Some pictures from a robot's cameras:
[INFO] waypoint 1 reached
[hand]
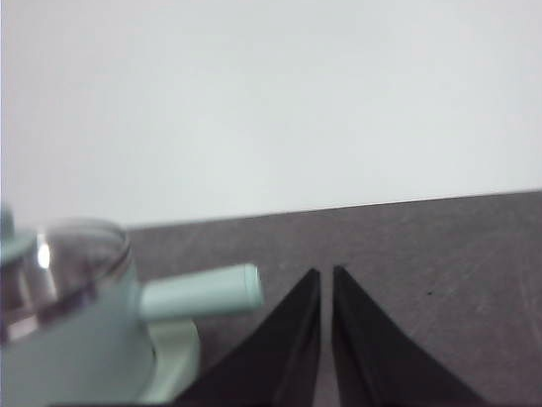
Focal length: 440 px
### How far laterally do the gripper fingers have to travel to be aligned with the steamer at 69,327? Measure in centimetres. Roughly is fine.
Left by 14 cm.

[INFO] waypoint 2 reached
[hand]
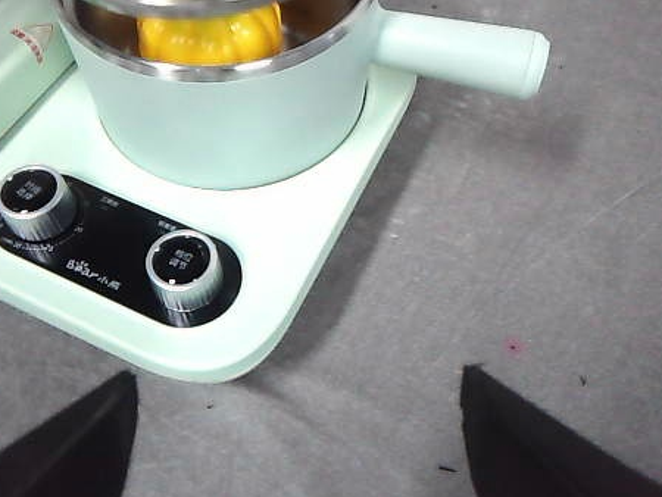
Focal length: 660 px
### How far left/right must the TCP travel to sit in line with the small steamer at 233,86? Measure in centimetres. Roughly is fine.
Left by 3 cm.

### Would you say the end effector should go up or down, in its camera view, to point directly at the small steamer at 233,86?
Up.

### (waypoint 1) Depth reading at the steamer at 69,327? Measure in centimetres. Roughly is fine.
25 cm.

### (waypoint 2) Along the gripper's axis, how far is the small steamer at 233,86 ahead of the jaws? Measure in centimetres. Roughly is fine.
18 cm.

